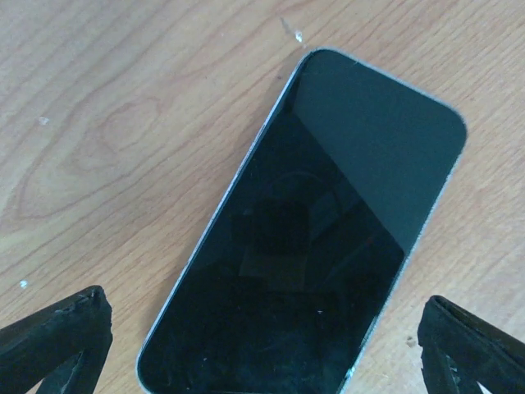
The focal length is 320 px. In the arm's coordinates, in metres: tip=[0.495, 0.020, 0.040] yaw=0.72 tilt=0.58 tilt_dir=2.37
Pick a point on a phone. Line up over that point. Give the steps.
Phone: pixel (277, 299)
Spot straight below the gripper: (271, 287)
Offset right in the image ~ 0.002 m
Offset up in the image ~ -0.004 m
Image right, in the arm's axes = (cos(yaw), sin(yaw)) = (cos(0.72), sin(0.72)) = (0.752, 0.659)
Image up, in the arm's axes = (-sin(yaw), cos(yaw)) = (-0.659, 0.752)
Move = offset right * image right + offset up * image up = 0.002 * (0.752, 0.659) + (-0.004) * (-0.659, 0.752) = (0.004, -0.002) m
Target = tip + move = (0.495, 0.020) + (0.004, -0.002) = (0.499, 0.018) m
Distance to move = sqrt(0.004**2 + (-0.002)**2) = 0.004 m
Lined up before moving (within 0.02 m)? 0.004 < 0.02, so yes
